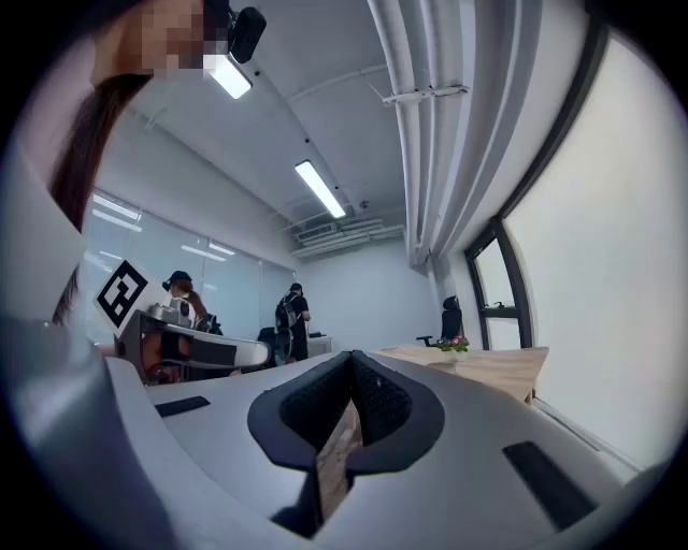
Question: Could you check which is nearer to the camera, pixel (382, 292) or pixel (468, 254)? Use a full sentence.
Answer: Comparing pixel (382, 292) with pixel (468, 254), the nearer to the camera is pixel (468, 254).

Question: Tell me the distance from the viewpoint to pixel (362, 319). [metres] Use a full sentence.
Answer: The distance between the lens and pixel (362, 319) is 3.41 meters.

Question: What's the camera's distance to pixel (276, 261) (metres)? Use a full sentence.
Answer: In this image, the depth of pixel (276, 261) is roughly 3.41 meters.

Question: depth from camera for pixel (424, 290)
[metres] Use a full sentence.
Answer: The distance between the lens and pixel (424, 290) is 3.13 meters.

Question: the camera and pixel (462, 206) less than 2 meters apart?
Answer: yes

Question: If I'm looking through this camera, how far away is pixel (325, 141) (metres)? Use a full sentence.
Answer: The distance between the lens and pixel (325, 141) is 1.86 meters.

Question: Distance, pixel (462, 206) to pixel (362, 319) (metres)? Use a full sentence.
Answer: Pixel (362, 319) lies at a distance from pixel (462, 206) of about 2.78 meters.

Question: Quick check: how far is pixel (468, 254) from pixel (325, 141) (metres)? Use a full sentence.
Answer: The vector from pixel (468, 254) to pixel (325, 141) has a length of 2.53 meters.

